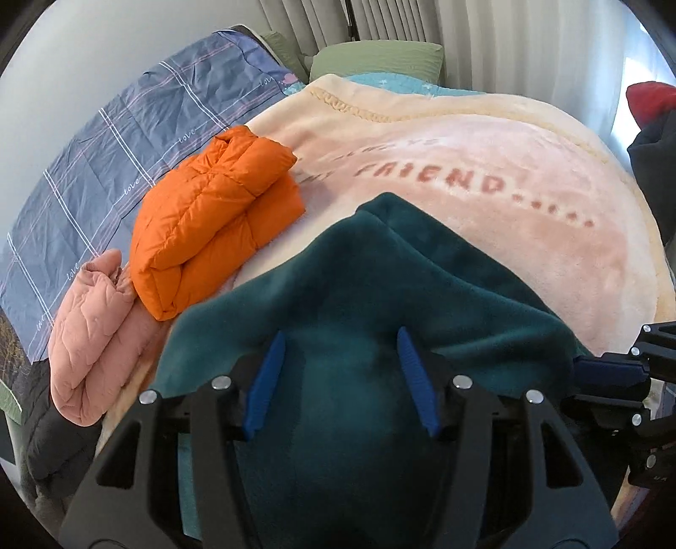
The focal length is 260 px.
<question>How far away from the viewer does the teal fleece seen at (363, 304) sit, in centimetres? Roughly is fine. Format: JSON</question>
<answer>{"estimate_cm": 12}</answer>
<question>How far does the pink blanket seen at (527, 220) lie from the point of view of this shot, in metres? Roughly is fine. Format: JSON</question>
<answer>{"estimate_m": 0.19}</answer>
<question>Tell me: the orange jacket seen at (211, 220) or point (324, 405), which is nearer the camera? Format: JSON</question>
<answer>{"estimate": "point (324, 405)"}</answer>
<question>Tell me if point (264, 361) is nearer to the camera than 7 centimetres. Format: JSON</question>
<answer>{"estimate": false}</answer>
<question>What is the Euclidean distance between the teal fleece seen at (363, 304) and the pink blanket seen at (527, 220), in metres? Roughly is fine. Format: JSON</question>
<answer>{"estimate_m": 0.19}</answer>
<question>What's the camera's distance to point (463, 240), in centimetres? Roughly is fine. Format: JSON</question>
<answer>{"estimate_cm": 13}</answer>
